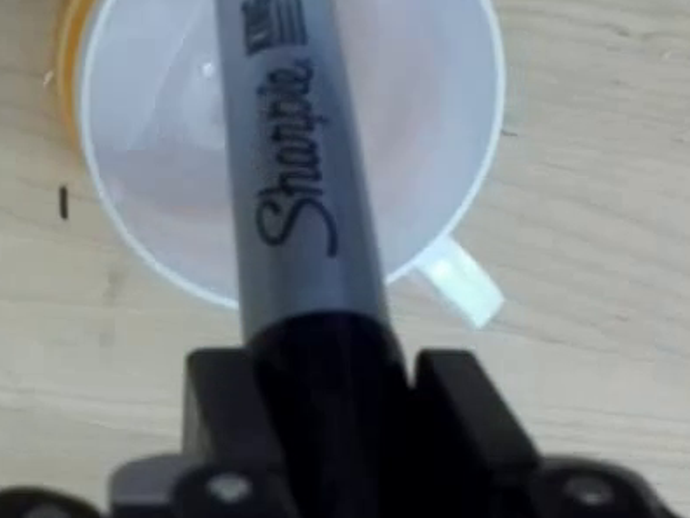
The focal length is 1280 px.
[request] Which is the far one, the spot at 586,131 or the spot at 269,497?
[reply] the spot at 586,131
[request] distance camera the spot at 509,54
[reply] 0.314 m
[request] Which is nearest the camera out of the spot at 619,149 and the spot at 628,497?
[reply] the spot at 628,497
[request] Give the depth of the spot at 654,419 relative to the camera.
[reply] 0.350 m
